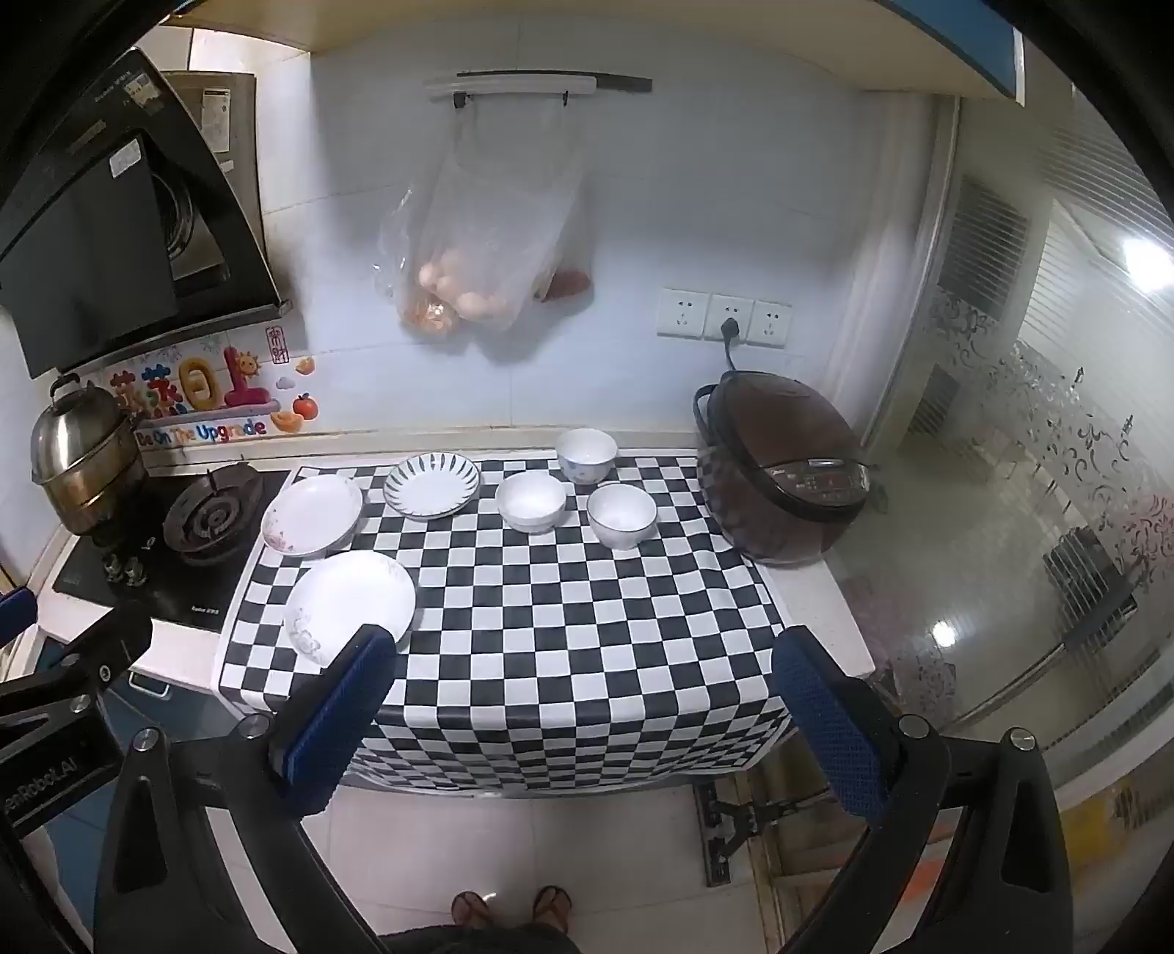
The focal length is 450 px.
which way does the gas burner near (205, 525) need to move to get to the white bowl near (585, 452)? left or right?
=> right
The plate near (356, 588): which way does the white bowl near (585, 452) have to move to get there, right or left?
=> left
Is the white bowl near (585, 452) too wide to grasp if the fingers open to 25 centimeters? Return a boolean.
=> false
